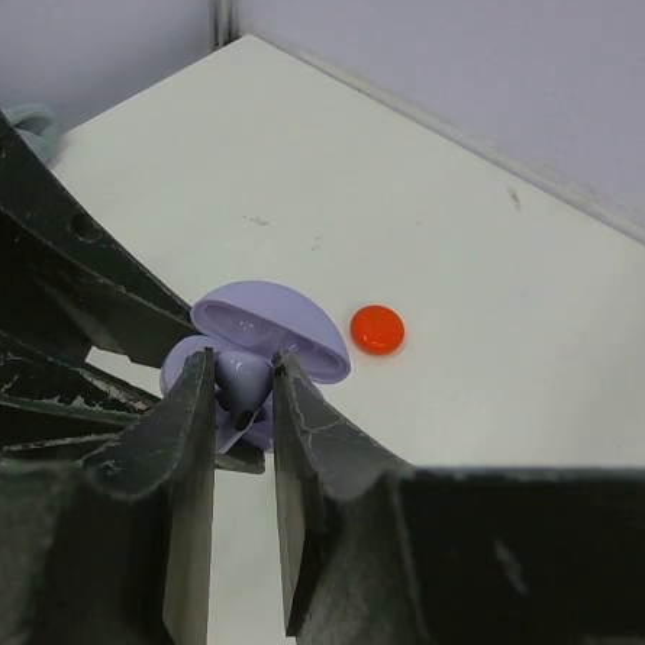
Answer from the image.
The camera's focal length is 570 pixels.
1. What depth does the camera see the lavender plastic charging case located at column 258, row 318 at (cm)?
About 15.0 centimetres from the camera.
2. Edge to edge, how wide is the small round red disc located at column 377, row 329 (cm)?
The small round red disc located at column 377, row 329: about 4.7 centimetres.
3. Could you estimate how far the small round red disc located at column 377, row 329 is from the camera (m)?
0.508 metres from the camera.
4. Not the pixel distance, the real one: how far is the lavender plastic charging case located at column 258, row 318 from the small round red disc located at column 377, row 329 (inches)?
approx 14.8 inches
